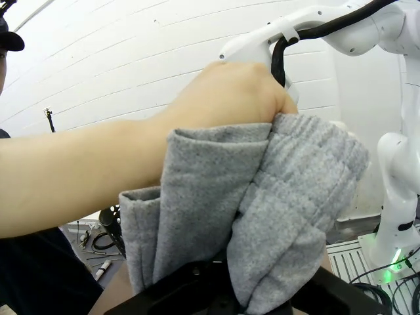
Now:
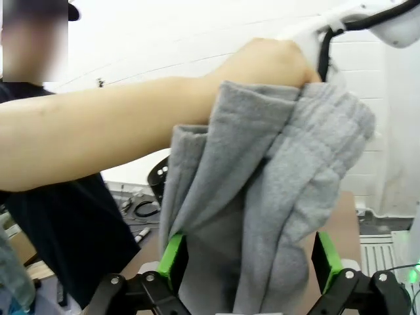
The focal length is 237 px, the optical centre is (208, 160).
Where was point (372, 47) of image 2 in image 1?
[319, 57]
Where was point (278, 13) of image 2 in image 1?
[223, 31]
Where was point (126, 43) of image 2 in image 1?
[72, 71]
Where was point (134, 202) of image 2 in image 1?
[91, 235]
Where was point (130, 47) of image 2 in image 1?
[76, 75]
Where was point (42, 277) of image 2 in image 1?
out of view
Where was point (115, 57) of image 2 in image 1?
[62, 85]
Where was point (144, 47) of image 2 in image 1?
[90, 74]
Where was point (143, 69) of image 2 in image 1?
[89, 97]
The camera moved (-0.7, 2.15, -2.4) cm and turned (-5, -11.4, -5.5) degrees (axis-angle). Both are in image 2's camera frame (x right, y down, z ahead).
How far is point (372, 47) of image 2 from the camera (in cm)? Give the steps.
Match in image 1: (319, 57)
Lens distortion: too large to triangulate
Estimated depth ≈ 117.1 cm
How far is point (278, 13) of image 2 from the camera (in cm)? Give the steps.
Match in image 1: (223, 31)
Lens distortion: too large to triangulate
Estimated depth ≈ 136.0 cm
